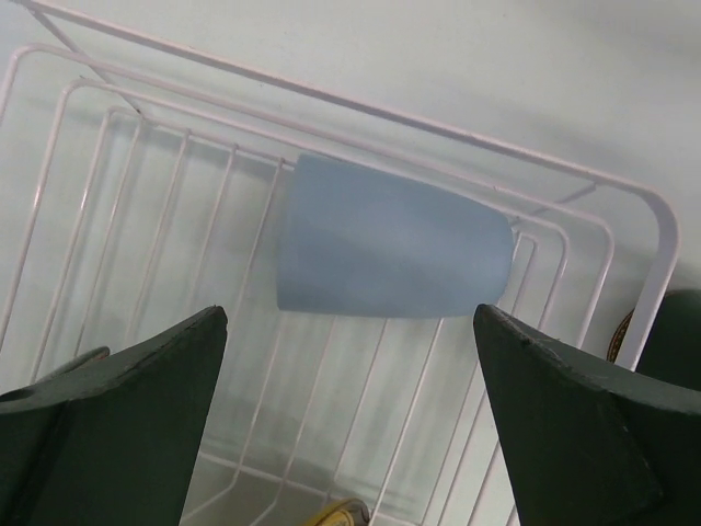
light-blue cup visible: 1.
